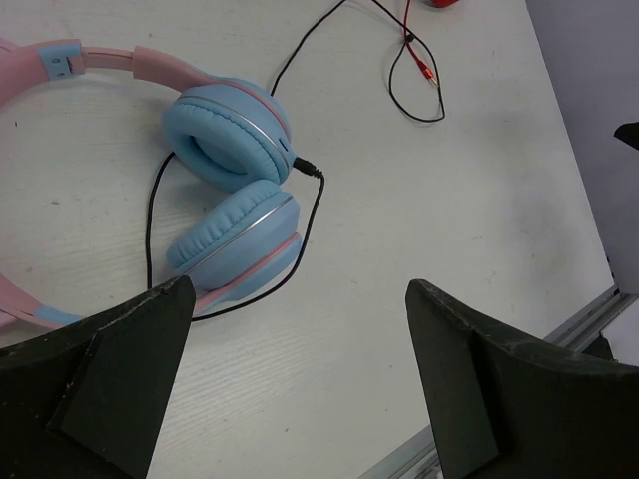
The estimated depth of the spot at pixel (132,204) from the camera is 0.266 metres.
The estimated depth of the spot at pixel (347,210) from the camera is 0.370 metres.
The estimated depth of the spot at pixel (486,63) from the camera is 0.563 metres.
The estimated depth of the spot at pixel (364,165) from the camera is 0.392 metres.
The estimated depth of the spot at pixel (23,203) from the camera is 0.232 metres.
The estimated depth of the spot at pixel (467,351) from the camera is 0.093 metres.
